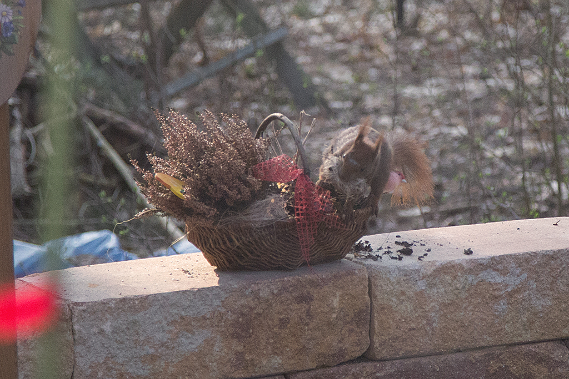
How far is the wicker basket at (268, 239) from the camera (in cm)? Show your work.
Endpoints: (187, 237), (367, 220)
Physical size: about 27.5 cm
Size in pixels = sqrt((367 - 187)^2 + (237 - 220)^2) = 181 px
Focal length: about 3990 px
Distance = focal length * physical size / size in pixels = 3990 * 27.5 / 181 = 606.2 cm
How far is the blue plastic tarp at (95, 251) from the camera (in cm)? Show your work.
Endpoints: (13, 265), (195, 246)
Physical size: about 30.0 cm
Size in pixels = sqrt((195 - 13)^2 + (265 - 246)^2) = 183 px
Distance = focal length * physical size / size in pixels = 3990 * 30.0 / 183 = 654.1 cm
